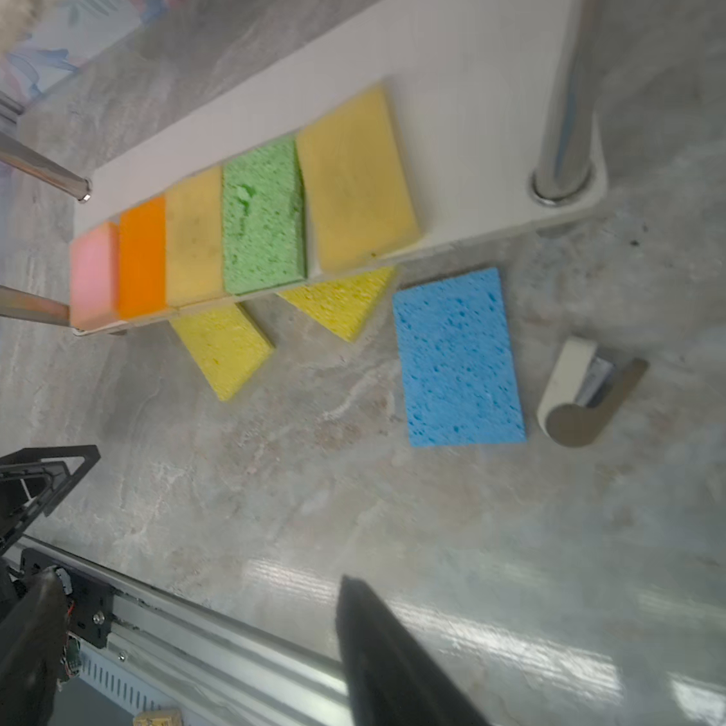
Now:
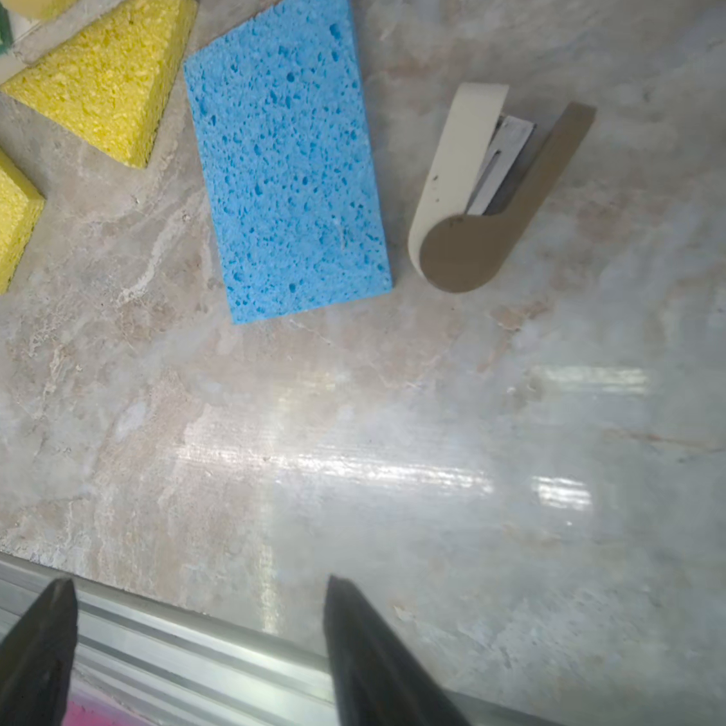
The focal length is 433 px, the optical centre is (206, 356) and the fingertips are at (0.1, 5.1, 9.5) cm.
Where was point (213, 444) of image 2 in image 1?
[381, 528]
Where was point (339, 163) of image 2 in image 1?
[492, 363]
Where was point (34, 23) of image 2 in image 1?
[322, 272]
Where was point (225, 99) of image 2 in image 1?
[418, 317]
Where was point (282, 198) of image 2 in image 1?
[452, 376]
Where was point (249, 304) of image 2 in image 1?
[423, 435]
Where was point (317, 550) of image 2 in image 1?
[461, 620]
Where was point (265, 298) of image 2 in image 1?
[436, 432]
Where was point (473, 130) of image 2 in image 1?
[577, 360]
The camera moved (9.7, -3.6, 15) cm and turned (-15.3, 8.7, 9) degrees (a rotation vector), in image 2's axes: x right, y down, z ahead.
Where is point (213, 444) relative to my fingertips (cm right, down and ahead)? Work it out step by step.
Same point in image 1: (381, 528)
Lens distortion: small
Without the rotation = (381, 528) rotated by (15.3, -8.7, -9) degrees = (314, 379)
Disparity in x = 314 − 213 = 101 px
Pixels from centre = 314 − 206 = 108 px
Depth = (focal length × move right − pixels from centre × move ahead) / disparity = (433 × 9.7 − 108 × 15) / 101 = (4200.1 − 1620) / 101 = 2580.1 / 101 = 25.5 cm
Right of the camera ≈ 0.4 cm
Down from the camera ≈ 4.8 cm
From the fingertips = (right, down, depth) − fingertips = (0.4, 4.8, 25.5) − (0.1, 5.1, 9.5) = (0.3, -0.3, 16.0) cm
Is that point where the fingertips would close? no
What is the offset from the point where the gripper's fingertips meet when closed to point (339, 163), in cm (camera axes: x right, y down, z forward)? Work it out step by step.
Same point in image 1: (492, 363)
Lens distortion: small
Without the rotation = (492, 363) rotated by (15.3, -8.7, -9) degrees = (404, 211)
Disparity in x = 404 − 339 = 65 px
Pixels from centre = 404 − 206 = 198 px
Depth = (focal length × move right − pixels from centre × move ahead) / disparity = (433 × 9.7 − 198 × 15) / 65 = (4200.1 − 2970) / 65 = 1230.1 / 65 = 18.9 cm
Right of the camera ≈ 5.9 cm
Down from the camera ≈ -7.9 cm
From the fingertips = (right, down, depth) − fingertips = (5.9, -7.9, 18.9) − (0.1, 5.1, 9.5) = (5.8, -13.0, 9.4) cm
Is that point where the fingertips would close? no
